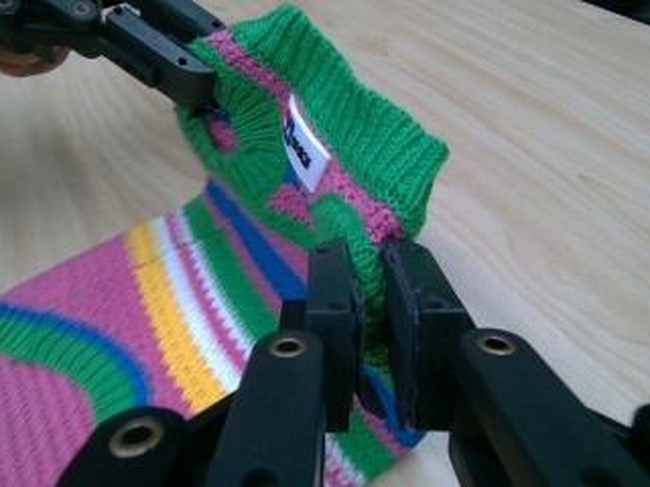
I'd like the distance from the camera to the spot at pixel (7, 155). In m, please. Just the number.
0.294
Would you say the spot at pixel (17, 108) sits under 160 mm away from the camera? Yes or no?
No
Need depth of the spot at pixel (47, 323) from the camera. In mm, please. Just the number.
203
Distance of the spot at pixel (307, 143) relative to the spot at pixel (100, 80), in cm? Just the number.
28.4
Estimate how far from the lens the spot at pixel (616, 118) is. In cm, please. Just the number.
26.8
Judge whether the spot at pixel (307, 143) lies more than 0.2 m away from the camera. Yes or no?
No
